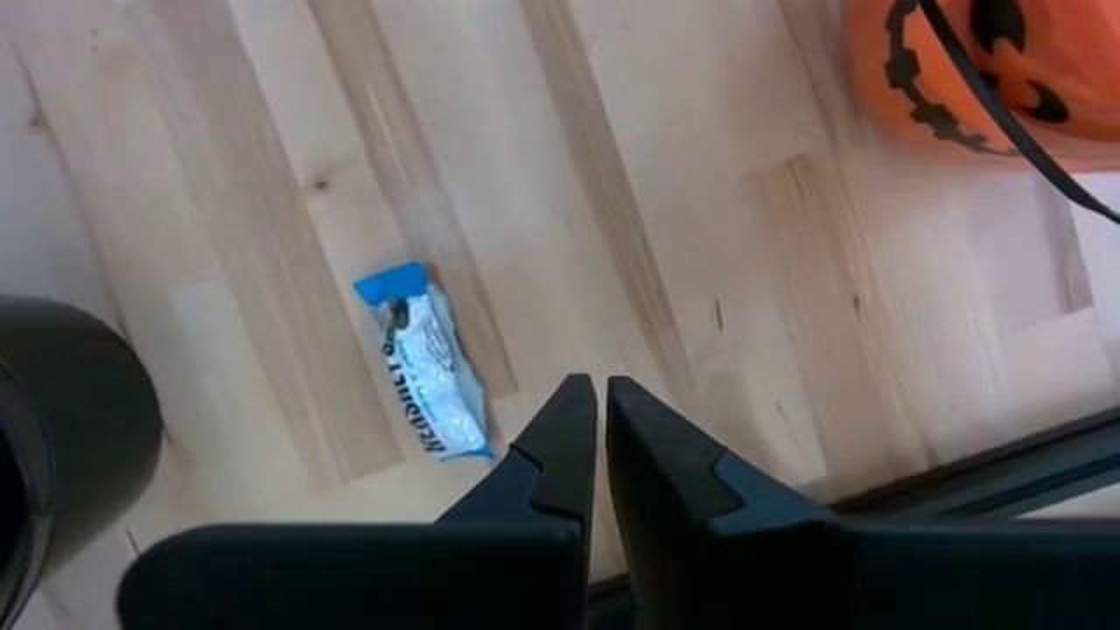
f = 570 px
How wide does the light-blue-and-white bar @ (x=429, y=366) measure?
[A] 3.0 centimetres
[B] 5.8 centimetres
[A]
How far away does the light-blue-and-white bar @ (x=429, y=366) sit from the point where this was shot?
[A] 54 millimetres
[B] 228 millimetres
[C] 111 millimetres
[B]
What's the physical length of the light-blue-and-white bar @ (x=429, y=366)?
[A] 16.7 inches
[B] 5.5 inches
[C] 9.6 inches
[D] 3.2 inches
[D]
